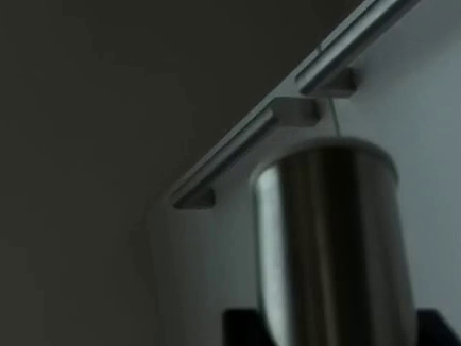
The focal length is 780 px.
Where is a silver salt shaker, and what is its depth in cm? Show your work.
Location: (338, 262)
Edges: (275, 342), (416, 322)
Size in the image = √((416 - 275)² + (342 - 322)²) = 142 px
Real size ≈ 2.6 cm
Depth = focal length × real size / size in the image = 780 × 2.6 / 142 = 14.3 cm
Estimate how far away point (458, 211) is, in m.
0.409
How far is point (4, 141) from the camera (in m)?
0.748
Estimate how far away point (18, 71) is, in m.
0.770
